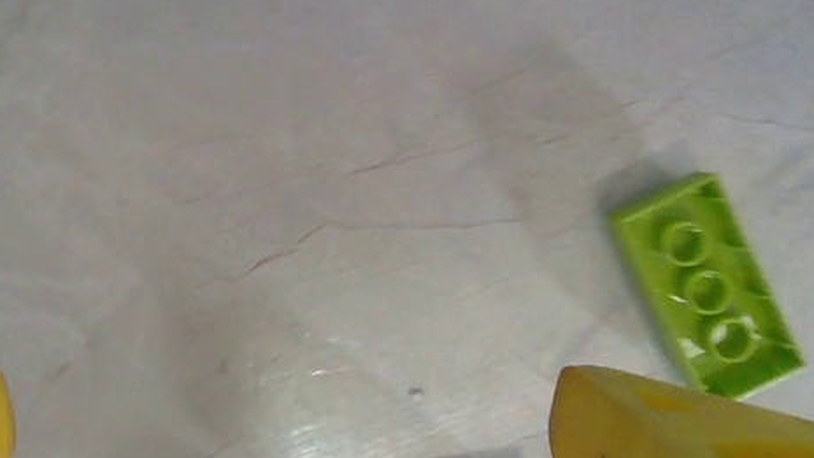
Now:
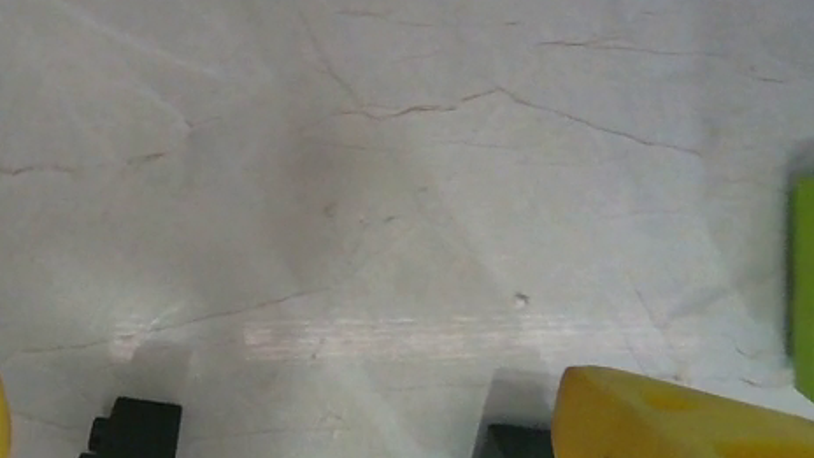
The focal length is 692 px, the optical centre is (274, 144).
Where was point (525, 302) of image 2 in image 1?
[422, 394]
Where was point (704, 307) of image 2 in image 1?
[583, 349]
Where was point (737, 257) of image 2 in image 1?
[592, 296]
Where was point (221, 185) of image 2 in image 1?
[126, 374]
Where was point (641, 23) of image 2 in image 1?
[422, 132]
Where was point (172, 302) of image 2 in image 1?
out of view
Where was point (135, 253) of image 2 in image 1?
[74, 454]
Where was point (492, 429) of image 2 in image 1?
out of view
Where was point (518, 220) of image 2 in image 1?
[386, 325]
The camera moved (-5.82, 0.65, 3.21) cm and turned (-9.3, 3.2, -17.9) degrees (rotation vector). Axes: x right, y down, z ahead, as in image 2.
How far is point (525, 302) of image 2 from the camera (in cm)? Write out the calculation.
In image 1: (422, 394)
Lens distortion: small
Corrected for the turn = (422, 394) rotated by (9.3, -3.2, 17.9) degrees = (314, 299)
Shift in x = 314 - 525 = -211 px
Pixels from centre = 314 - 274 = 40 px
Depth = (focal length * move right - pixels from centre * move ahead) / shift = (692 * (-5.82) - 40 * 3.21) / (-211) = (-4027.44 - 128.4) / (-211) = -4155.84 / (-211) = 19.7 cm
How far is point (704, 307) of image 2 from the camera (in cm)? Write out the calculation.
In image 1: (583, 349)
Lens distortion: small
Corrected for the turn = (583, 349) rotated by (9.3, -3.2, 17.9) degrees = (471, 303)
Shift in x = 471 - 704 = -233 px
Pixels from centre = 471 - 274 = 197 px
Depth = (focal length * move right - pixels from centre * move ahead) / shift = (692 * (-5.82) - 197 * 3.21) / (-233) = (-4027.44 - 632.37) / (-233) = -4659.81 / (-233) = 20.0 cm
